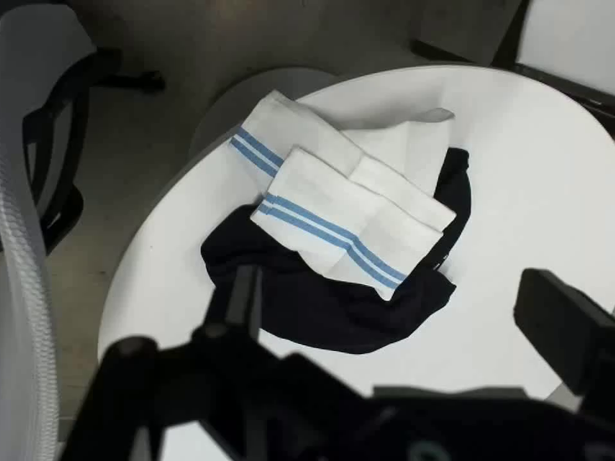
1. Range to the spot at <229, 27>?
About 1.24 m from the camera.
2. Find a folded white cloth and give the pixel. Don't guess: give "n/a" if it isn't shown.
<362, 211>
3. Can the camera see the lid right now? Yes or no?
No
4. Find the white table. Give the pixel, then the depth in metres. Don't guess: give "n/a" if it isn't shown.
<554, 193>, 0.67 m
